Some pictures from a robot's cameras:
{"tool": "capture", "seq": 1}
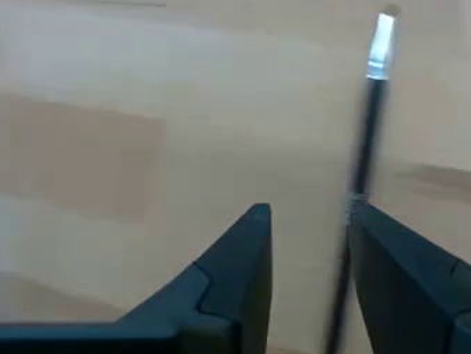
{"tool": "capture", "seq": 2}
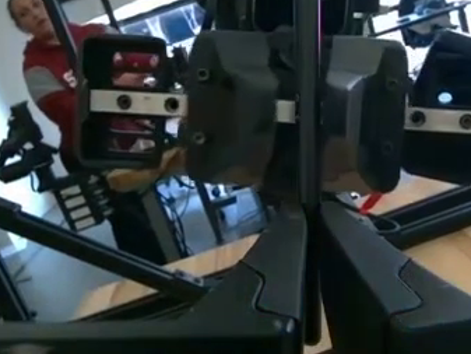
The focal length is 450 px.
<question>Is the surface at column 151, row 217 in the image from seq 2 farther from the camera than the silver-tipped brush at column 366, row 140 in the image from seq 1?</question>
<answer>yes</answer>
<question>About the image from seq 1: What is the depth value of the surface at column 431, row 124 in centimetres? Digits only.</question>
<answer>17.5</answer>
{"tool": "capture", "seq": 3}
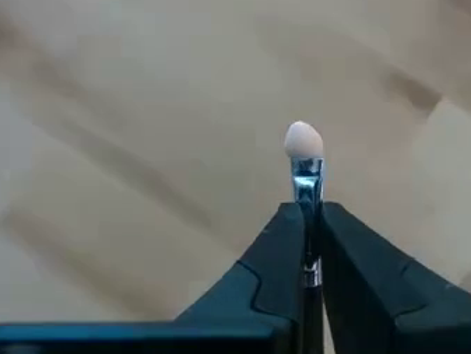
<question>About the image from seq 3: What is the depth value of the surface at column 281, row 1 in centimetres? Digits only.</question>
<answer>16.3</answer>
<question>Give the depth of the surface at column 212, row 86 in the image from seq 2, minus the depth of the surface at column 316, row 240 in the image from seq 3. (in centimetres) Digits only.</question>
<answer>6.6</answer>
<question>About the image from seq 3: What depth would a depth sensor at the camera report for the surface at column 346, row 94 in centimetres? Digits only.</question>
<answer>16.3</answer>
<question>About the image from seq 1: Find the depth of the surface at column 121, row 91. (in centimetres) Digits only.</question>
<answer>20.4</answer>
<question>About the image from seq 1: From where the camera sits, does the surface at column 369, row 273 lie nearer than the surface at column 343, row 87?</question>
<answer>yes</answer>
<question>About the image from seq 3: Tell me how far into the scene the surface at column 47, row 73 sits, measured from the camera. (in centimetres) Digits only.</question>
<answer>17.2</answer>
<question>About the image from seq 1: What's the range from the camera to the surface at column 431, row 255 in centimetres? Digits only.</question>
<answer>7.5</answer>
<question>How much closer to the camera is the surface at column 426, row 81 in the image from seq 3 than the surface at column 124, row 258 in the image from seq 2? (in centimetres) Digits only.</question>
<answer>38.0</answer>
